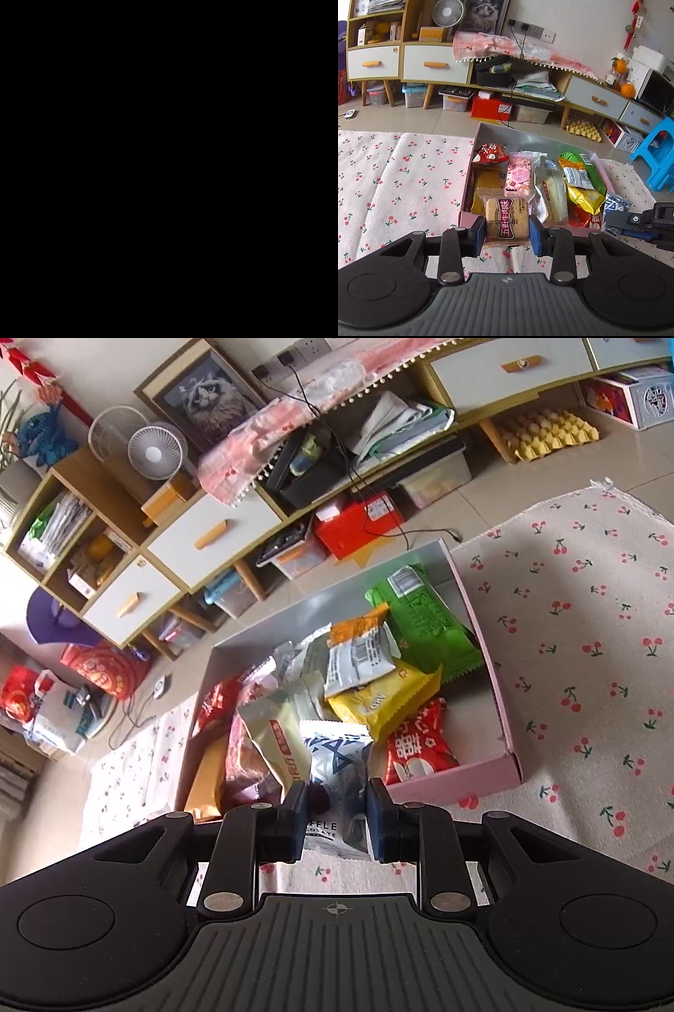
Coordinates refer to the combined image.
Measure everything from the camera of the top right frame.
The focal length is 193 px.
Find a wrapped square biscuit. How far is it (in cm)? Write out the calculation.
Pixel: (507, 217)
Endpoints: (485, 216), (528, 215)
Apparent span = sqrt((528 - 485)^2 + (216 - 215)^2) = 43 px
Physical span: about 3.4 cm
Distance from the camera = focal length * physical span / apparent span = 193 * 3.4 / 43 = 15.3 cm
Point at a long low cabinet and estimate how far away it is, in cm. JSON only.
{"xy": [436, 67], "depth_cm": 82.0}
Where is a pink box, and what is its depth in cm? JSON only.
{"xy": [467, 216], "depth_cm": 20.4}
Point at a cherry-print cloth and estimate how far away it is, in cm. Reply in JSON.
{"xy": [379, 185], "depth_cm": 24.2}
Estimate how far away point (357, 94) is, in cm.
92.2
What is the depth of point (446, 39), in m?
0.796
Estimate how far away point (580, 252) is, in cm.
9.2
